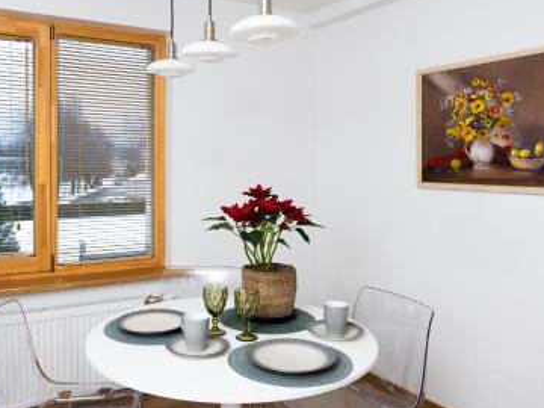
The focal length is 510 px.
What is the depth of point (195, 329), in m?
1.70
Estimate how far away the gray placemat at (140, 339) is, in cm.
189.2
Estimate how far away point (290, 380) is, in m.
1.56
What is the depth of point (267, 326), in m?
2.03
